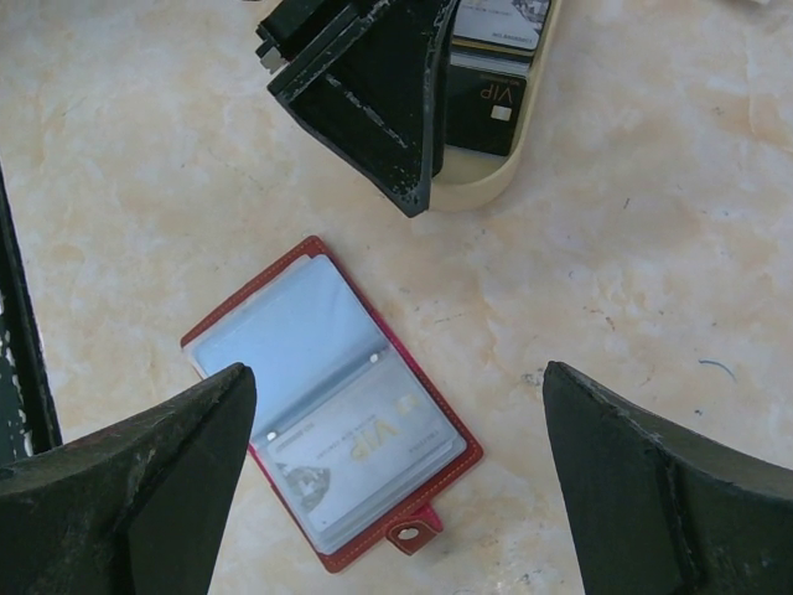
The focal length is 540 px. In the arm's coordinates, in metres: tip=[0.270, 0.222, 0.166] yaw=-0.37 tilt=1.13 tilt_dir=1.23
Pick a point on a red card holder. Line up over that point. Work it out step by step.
Red card holder: at (410, 523)
Spot straight below the gripper: (419, 407)
Offset right in the picture ≈ -0.005 m
Offset up in the picture ≈ -0.058 m
Picture right, in the arm's axes = (cos(yaw), sin(yaw)) = (cos(-0.37), sin(-0.37)) = (0.932, -0.362)
Picture up, in the arm's axes = (-sin(yaw), cos(yaw)) = (0.362, 0.932)
Move = offset right × picture right + offset up × picture up = -0.005 × (0.932, -0.362) + (-0.058) × (0.362, 0.932) = (-0.026, -0.052) m
Goal = tip + move = (0.270, 0.222) + (-0.026, -0.052) = (0.244, 0.170) m
Distance to move = √((-0.026)² + (-0.052)²) = 0.058 m
Lined up to begin with (within 0.02 m)? 0.058 ≥ 0.02, so no
